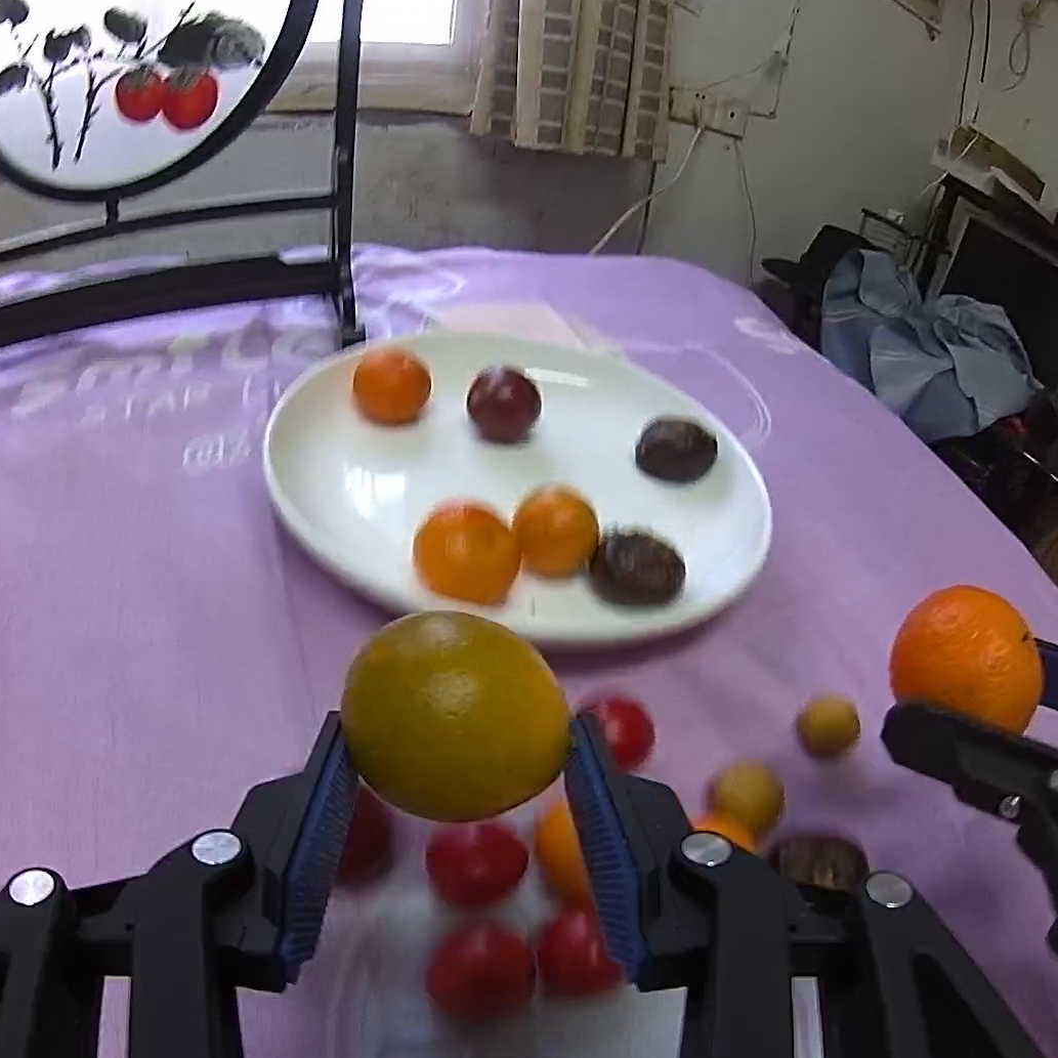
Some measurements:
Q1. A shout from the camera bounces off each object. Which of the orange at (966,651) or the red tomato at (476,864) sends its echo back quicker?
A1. The orange

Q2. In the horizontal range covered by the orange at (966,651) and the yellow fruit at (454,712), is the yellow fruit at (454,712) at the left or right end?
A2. Left

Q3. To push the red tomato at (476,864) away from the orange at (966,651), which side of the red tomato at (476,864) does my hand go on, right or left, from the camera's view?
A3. Right

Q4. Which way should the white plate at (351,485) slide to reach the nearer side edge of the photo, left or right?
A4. Left

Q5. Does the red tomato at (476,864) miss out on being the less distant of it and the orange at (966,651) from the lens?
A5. Yes

